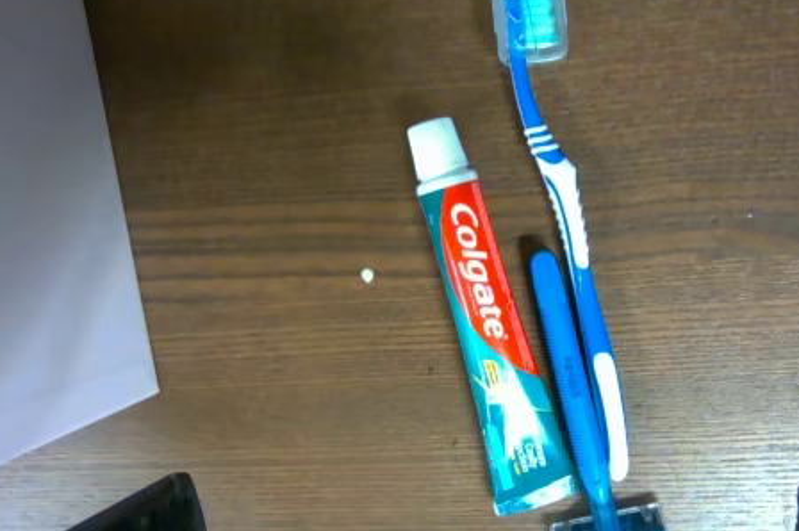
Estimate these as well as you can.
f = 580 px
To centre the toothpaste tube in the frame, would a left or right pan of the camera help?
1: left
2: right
2: right
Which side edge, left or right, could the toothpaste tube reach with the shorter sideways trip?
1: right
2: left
1: right
